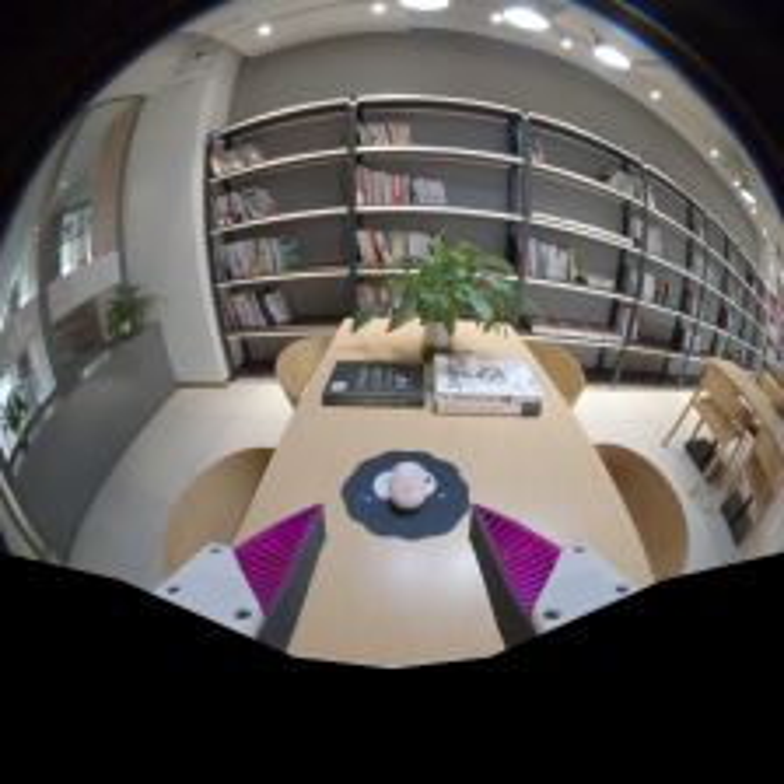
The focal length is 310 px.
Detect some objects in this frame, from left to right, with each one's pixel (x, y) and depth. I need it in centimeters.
wooden chair: [211, 509], 53.8 cm
white book: [278, 309], 225.7 cm
wooden chair: [295, 365], 107.4 cm
black book: [351, 383], 76.6 cm
wooden desk: [372, 600], 34.4 cm
pink round object: [407, 488], 47.7 cm
black scalloped placemat: [449, 502], 49.1 cm
green potted plant: [453, 285], 74.8 cm
white book: [491, 379], 73.9 cm
wooden chair: [558, 365], 106.2 cm

